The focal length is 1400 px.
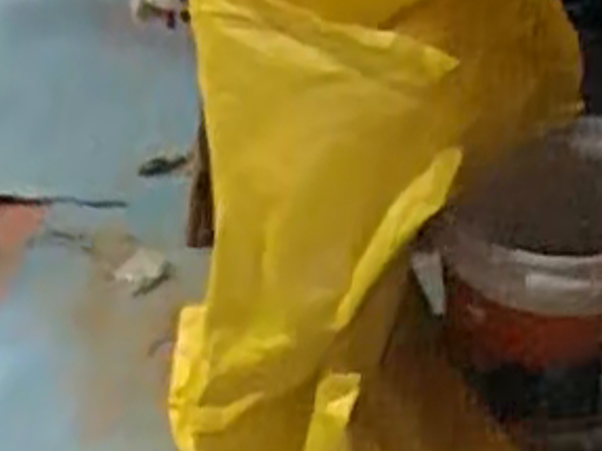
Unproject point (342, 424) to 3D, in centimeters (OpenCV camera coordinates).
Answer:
(3.0, 14.1, 99.1)

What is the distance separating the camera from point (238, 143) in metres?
0.960

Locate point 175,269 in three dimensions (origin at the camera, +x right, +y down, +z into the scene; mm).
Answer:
(-116, 41, 1295)

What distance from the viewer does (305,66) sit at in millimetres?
954

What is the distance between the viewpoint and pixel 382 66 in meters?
0.894

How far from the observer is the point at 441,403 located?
99.5 centimetres

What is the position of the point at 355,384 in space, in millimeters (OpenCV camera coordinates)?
(38, 110, 961)

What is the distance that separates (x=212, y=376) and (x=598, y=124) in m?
0.349

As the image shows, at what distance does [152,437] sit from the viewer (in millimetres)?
1123

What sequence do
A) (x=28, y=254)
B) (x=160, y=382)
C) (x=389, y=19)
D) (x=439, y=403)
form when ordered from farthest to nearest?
(x=28, y=254) → (x=160, y=382) → (x=439, y=403) → (x=389, y=19)

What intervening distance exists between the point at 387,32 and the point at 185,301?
1.424 feet

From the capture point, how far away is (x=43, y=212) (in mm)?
1347

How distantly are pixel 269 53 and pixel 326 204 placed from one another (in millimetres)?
140

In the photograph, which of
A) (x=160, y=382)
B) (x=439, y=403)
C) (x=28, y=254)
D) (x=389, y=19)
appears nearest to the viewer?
(x=389, y=19)

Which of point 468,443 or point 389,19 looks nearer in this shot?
point 389,19

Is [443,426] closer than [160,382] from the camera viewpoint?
Yes

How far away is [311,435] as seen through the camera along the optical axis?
100.2cm

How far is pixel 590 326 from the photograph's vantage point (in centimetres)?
96.9

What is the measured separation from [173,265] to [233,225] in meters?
0.337

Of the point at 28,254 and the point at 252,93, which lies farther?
the point at 28,254

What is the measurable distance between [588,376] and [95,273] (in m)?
0.502

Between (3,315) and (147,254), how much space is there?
0.485 ft

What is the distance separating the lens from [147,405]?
3.811ft
